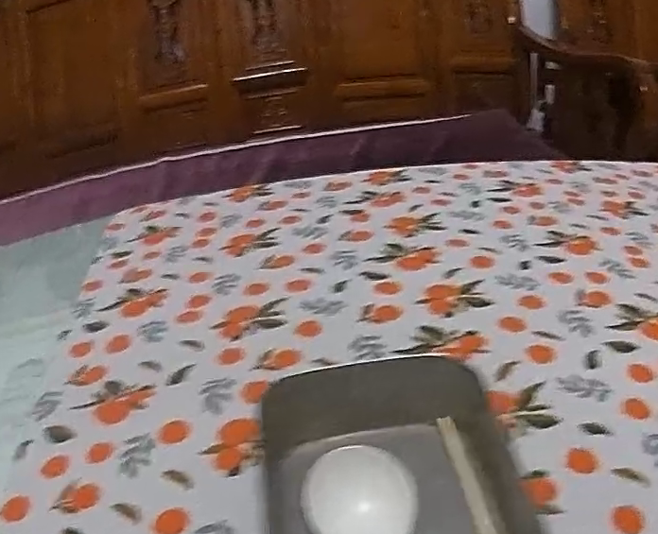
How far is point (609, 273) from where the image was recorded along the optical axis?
1.603 feet

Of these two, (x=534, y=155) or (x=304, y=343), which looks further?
(x=534, y=155)

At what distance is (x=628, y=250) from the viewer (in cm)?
52.7

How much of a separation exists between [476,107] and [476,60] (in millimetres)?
119

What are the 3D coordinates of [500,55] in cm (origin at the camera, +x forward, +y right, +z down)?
(130.3, 39.0, -53.1)

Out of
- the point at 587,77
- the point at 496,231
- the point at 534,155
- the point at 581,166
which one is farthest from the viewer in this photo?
the point at 534,155

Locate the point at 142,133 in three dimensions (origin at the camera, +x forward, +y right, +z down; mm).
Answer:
(1296, -431, -329)

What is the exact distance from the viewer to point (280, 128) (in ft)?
4.318

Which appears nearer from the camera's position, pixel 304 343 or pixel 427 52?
pixel 304 343

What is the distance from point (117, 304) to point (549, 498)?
40.4 centimetres

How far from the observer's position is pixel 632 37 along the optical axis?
130.2 cm

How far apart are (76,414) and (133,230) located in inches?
12.32

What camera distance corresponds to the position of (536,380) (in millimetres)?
373

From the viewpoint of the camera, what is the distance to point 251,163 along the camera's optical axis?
45.42 inches

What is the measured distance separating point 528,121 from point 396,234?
84.8cm

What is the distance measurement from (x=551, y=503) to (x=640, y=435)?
3.46 inches

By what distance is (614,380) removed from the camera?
366mm

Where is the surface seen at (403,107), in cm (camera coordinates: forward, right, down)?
(132.0, 16.3, -37.9)

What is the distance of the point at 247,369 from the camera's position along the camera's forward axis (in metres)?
0.412

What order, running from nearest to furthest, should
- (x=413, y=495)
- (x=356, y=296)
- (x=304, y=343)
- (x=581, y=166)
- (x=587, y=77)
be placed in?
(x=413, y=495) → (x=304, y=343) → (x=356, y=296) → (x=581, y=166) → (x=587, y=77)

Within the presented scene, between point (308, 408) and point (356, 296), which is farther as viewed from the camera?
point (356, 296)

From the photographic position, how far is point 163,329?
18.52 inches

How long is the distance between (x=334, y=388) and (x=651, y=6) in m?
1.492
